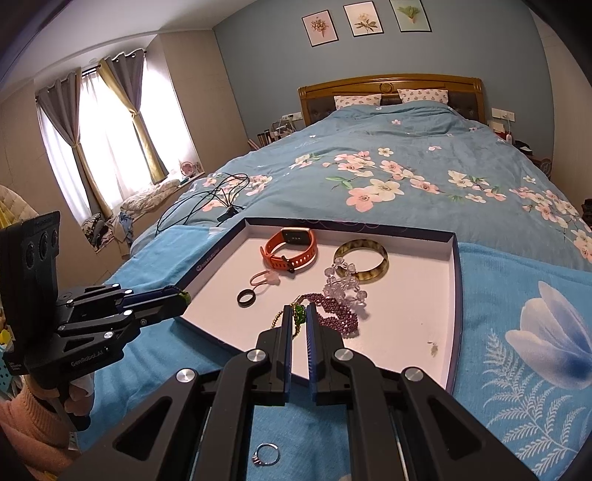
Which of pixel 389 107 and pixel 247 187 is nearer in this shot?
pixel 247 187

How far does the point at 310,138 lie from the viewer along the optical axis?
50.30 inches

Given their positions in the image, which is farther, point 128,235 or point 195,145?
point 195,145

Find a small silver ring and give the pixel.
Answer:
(265, 454)

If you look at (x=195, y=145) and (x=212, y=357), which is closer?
(x=212, y=357)

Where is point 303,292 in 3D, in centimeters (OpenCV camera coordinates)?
(0.7, 3.8, 23.7)

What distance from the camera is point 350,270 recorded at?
22.0 cm

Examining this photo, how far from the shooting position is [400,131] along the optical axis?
1.064 meters

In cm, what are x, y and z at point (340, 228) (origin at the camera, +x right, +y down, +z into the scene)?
(5.3, -3.4, 27.4)

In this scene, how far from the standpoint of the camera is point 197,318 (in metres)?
0.244

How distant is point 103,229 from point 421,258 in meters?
2.283

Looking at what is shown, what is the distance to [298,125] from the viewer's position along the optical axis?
2231mm

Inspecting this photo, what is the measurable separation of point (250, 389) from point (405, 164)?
2.593 ft

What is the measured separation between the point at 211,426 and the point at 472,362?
0.187m

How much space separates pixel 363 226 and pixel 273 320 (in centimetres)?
14.7

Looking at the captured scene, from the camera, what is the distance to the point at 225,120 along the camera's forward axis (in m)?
2.306

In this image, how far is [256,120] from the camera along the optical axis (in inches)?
95.71

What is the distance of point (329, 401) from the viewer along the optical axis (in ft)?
0.216
